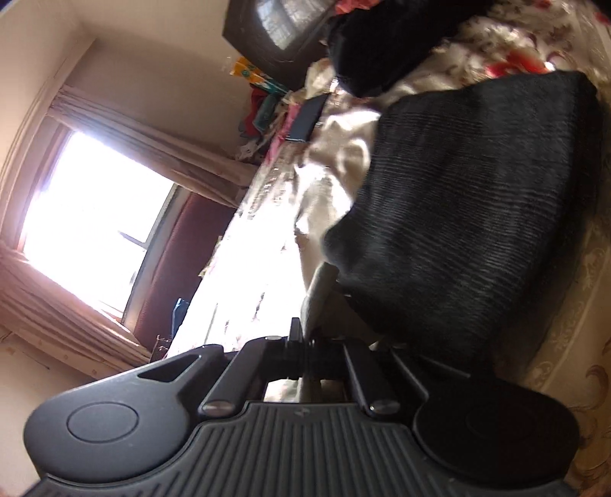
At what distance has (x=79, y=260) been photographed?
2098mm

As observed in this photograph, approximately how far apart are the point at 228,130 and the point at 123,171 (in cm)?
105.3

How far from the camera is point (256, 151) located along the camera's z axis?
6.006 ft

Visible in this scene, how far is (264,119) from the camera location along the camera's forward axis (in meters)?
1.593

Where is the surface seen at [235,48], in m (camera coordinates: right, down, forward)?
(-0.351, -1.123, 1.209)

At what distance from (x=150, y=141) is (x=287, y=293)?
206.2 cm

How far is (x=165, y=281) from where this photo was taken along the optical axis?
82.37 inches

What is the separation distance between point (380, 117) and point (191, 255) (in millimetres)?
2067

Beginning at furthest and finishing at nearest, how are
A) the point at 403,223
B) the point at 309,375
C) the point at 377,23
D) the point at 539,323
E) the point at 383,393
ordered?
the point at 377,23
the point at 403,223
the point at 539,323
the point at 309,375
the point at 383,393

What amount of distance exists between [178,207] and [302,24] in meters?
1.735

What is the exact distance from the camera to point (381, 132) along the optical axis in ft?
0.886

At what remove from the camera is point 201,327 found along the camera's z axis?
0.808m

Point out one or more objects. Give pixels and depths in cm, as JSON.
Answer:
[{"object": "folded dark garment", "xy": [477, 210], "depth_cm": 14.9}]

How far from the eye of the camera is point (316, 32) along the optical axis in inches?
32.56

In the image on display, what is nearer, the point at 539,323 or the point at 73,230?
the point at 539,323

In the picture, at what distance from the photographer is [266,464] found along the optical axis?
0.134 ft

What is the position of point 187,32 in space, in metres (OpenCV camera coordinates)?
(-0.745, -1.475, 1.330)

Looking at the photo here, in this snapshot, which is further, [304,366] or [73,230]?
[73,230]
